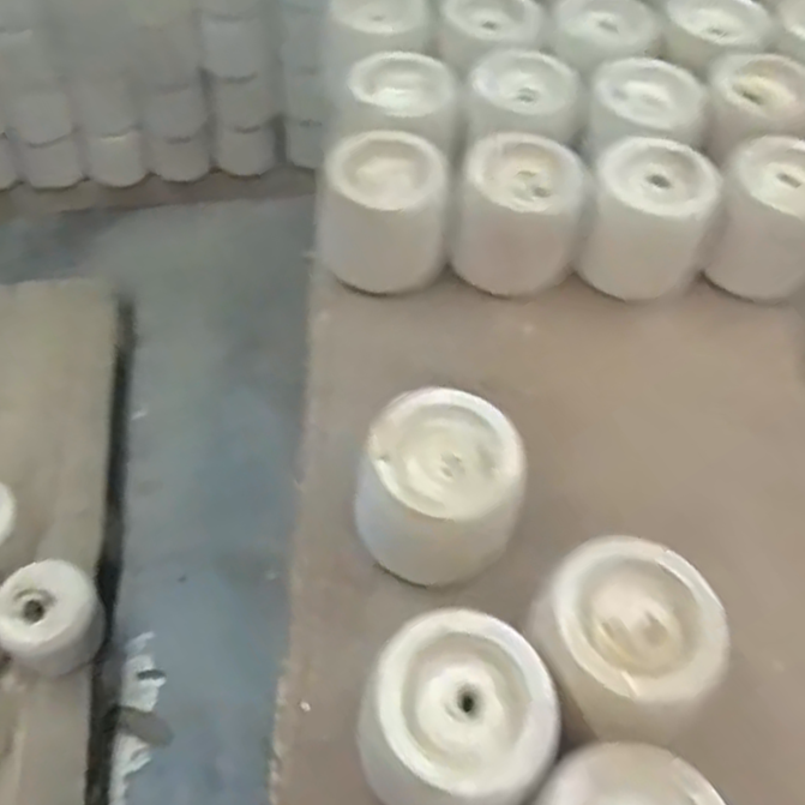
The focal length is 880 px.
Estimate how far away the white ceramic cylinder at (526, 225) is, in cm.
94.0
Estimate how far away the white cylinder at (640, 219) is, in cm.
94.5
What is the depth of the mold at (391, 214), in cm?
92.9
